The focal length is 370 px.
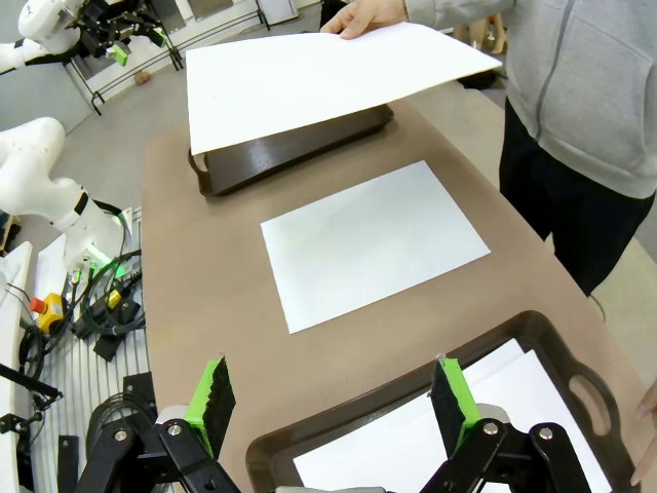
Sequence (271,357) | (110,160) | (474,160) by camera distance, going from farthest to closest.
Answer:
(110,160) → (474,160) → (271,357)

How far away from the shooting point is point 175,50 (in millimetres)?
3420

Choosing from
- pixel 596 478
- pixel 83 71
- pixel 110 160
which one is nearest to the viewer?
pixel 596 478

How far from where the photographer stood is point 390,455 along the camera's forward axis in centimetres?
36.7

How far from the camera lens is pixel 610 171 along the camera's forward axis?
44.8 centimetres

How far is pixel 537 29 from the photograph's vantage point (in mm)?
402

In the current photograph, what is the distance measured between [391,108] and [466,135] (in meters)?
1.362

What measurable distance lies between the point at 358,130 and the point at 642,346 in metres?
1.344

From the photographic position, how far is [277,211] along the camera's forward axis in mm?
613

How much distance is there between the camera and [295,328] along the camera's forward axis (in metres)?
0.487

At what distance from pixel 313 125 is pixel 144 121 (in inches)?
114.67

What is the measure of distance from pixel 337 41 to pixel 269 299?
0.365m

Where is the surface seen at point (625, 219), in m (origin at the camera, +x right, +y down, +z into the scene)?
(0.532, -0.070, 0.516)

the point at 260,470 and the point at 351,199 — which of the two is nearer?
the point at 260,470

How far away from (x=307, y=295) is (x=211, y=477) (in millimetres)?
438

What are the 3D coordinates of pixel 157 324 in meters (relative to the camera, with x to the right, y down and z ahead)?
(-0.277, 0.106, 0.541)

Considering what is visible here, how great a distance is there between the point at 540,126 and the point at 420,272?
34.2 cm

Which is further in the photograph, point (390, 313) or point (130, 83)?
point (130, 83)

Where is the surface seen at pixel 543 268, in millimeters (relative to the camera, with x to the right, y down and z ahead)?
(291, 15, 451)

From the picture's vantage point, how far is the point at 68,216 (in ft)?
2.274

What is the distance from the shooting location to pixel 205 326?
51.9cm

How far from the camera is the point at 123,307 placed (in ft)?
2.444

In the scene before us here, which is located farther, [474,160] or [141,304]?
[474,160]
